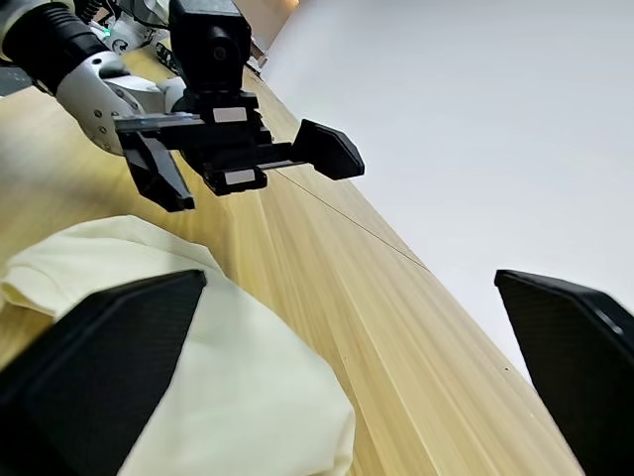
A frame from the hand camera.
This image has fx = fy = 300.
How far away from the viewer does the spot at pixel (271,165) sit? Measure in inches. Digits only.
9.9
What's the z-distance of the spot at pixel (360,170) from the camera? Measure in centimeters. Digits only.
21.3
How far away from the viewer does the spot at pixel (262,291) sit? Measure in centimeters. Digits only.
32.0
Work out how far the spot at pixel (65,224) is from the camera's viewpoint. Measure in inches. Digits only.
9.5
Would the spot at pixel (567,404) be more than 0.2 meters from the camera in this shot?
No
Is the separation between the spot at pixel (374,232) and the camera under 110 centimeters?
Yes
